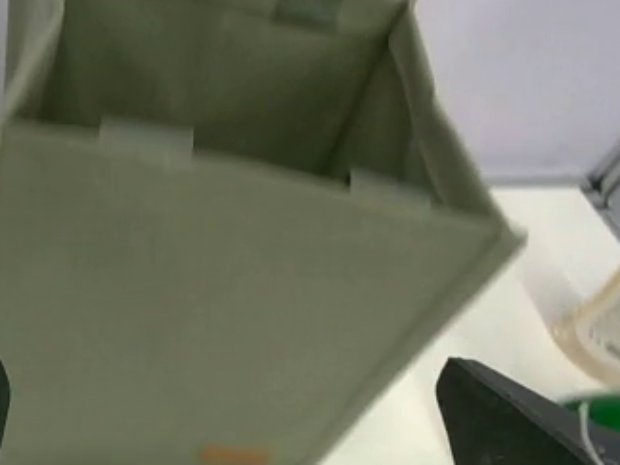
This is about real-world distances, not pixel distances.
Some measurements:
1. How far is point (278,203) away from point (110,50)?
21.2 centimeters.
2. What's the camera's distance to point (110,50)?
47.8 centimeters.
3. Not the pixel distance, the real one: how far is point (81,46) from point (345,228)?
23.3 centimeters.
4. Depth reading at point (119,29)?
46.8 centimeters.
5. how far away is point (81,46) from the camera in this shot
47.1 centimeters.
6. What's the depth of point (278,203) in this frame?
33.3 centimeters.
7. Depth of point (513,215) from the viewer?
90.8 centimeters.
